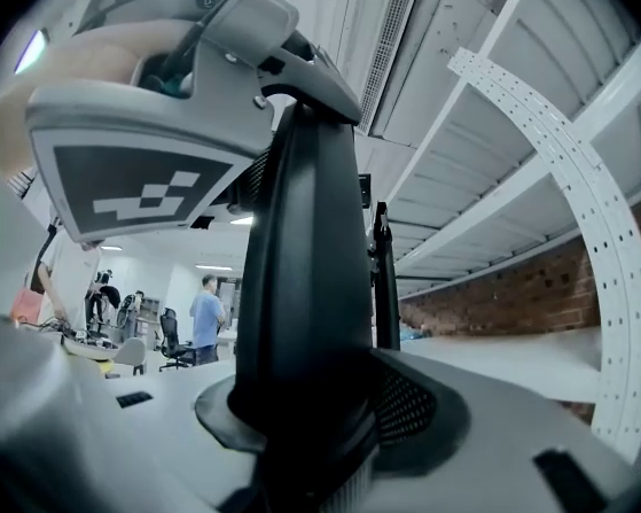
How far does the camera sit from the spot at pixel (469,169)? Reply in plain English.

Approximately 0.684 meters.

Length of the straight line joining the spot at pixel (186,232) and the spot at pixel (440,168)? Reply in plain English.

Around 4.615 meters.

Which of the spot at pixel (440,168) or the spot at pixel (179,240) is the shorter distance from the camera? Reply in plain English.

The closer one is the spot at pixel (440,168).

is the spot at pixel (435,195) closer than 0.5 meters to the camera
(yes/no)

No

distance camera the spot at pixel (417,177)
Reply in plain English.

Maybe 0.807 meters.

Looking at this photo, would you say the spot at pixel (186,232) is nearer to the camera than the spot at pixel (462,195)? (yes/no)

No

